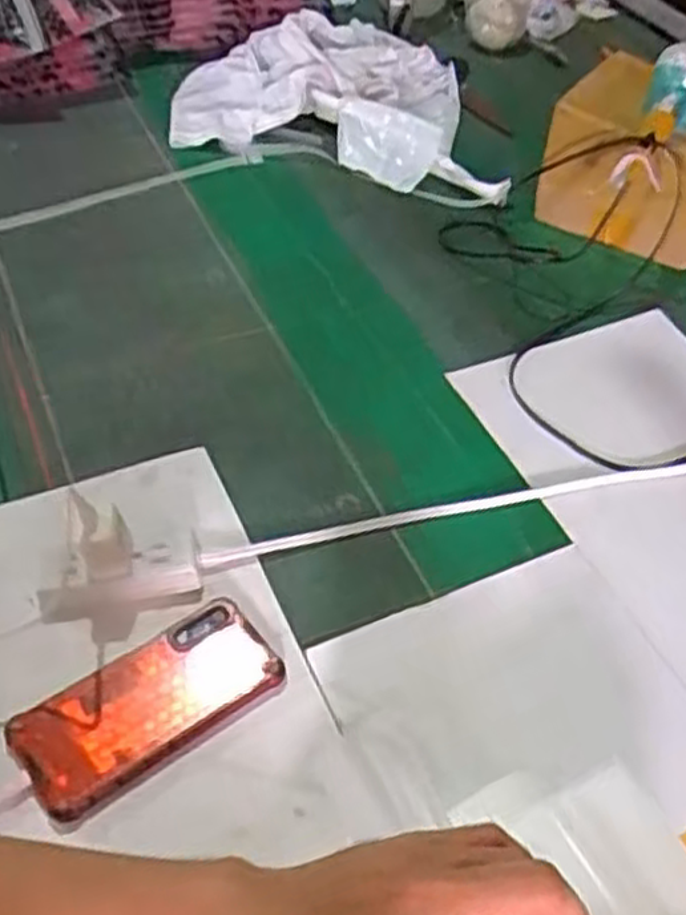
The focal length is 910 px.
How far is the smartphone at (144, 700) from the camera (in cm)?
60.4
